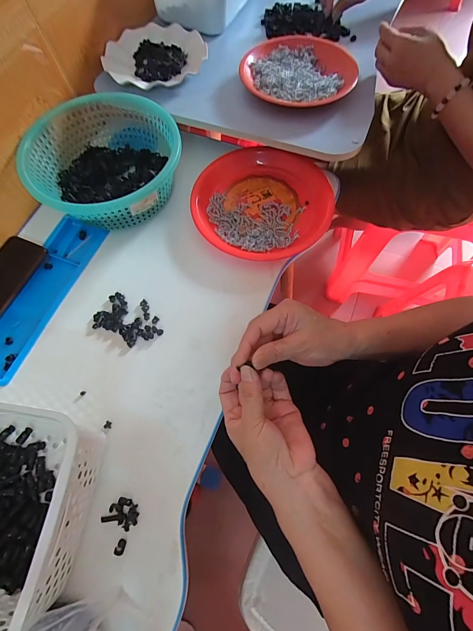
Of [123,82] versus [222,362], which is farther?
[123,82]

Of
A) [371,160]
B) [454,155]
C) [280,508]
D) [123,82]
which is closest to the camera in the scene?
[280,508]

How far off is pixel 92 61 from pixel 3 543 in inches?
30.55

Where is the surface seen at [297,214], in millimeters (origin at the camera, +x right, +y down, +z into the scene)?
(102, -171, 511)

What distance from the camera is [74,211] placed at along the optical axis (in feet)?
1.452

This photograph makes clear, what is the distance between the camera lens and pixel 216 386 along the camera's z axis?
1.362ft

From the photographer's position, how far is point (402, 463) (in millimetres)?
228

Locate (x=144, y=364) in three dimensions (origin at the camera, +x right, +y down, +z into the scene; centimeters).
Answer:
(-13.1, 7.0, 43.2)

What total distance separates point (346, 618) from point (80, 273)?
53.9cm

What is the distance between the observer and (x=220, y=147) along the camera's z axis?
23.58 inches

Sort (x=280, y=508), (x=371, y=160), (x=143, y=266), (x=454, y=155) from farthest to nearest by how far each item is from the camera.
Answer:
(x=371, y=160) → (x=454, y=155) → (x=143, y=266) → (x=280, y=508)

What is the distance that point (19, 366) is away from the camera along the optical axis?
0.457m

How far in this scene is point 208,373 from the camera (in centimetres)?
42.2

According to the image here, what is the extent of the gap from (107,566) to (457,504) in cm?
36.1

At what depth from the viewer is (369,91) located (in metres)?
0.517

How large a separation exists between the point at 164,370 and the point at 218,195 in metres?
0.310

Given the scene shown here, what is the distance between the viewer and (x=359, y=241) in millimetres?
946

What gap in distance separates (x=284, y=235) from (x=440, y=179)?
40.7cm

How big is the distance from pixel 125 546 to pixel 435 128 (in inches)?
36.38

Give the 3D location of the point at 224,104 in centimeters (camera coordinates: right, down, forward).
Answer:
(-2.1, -35.5, 51.3)

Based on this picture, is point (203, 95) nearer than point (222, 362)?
No

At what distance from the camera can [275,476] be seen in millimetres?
263

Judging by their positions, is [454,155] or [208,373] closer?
[208,373]
